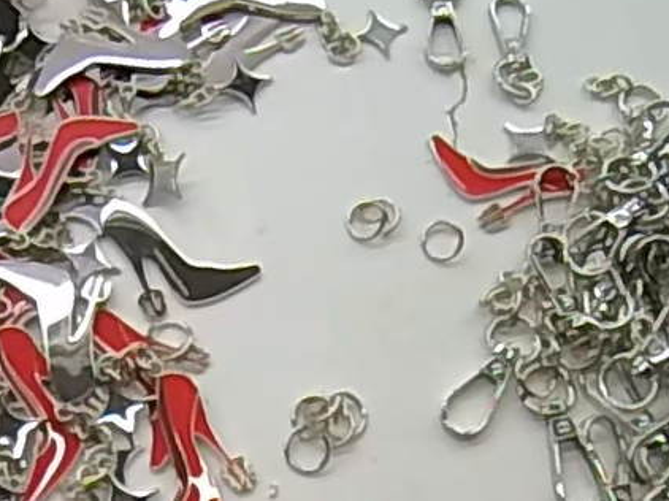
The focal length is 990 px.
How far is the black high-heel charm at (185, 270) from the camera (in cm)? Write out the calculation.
Endpoints: (99, 211), (248, 283)
Physical size: about 4.7 cm
Size in the image = sqrt((248 - 99)^2 + (283 - 211)^2) = 165 px
Depth = focal length * physical size / size in the image = 990 * 4.7 / 165 = 28.2 cm
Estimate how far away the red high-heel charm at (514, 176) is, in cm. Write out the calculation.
Endpoints: (428, 143), (579, 180)
Physical size: about 4.6 cm
Size in the image = sqrt((579 - 428)^2 + (180 - 143)^2) = 155 px
Depth = focal length * physical size / size in the image = 990 * 4.6 / 155 = 29.4 cm
